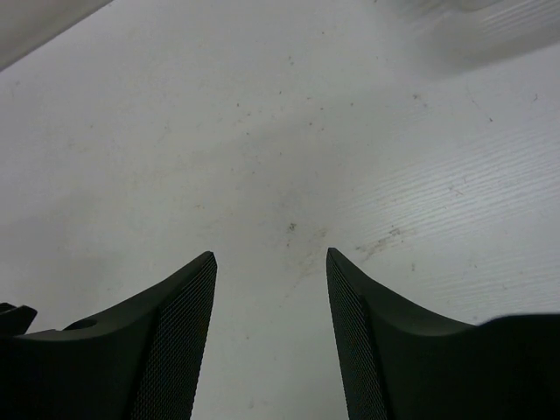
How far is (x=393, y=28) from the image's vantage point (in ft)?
1.12

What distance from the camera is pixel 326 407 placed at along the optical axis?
0.30 m

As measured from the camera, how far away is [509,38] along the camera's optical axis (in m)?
0.30

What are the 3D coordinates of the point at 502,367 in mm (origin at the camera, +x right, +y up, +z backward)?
(24, -17, -36)

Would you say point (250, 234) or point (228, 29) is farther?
point (228, 29)

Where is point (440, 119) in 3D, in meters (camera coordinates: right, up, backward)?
(0.143, 0.085, -0.308)

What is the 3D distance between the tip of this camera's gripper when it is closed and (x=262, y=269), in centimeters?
19.9

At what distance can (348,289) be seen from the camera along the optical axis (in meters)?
0.10

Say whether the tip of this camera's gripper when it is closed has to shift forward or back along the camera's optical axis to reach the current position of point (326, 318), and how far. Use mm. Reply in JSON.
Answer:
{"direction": "forward", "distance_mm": 163}

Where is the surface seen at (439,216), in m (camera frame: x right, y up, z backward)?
(0.136, -0.003, -0.294)

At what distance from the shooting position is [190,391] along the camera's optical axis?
110 mm

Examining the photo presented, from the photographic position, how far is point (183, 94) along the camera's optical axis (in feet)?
1.40

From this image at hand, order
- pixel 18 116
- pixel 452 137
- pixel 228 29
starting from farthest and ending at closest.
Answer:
pixel 18 116
pixel 228 29
pixel 452 137

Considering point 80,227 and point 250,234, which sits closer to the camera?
point 250,234

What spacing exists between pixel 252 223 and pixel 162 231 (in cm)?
11.6

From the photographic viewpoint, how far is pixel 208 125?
1.320 ft

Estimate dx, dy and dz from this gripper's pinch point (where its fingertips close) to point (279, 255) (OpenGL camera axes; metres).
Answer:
(0.003, -0.023, -0.191)

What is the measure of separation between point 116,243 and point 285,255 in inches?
8.72

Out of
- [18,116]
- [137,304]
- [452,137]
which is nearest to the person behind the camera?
[137,304]

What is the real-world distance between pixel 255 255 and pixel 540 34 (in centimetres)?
32.1

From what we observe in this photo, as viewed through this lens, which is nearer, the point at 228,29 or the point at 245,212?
the point at 245,212

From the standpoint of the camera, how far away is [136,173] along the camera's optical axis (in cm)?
42.9

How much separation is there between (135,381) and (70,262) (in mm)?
445

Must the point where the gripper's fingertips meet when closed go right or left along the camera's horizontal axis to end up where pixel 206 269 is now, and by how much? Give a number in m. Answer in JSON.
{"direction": "left", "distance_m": 0.024}

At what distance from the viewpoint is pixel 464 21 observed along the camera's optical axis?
31.8 cm

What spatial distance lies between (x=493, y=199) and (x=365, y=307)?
0.824ft

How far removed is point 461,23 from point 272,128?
0.672ft
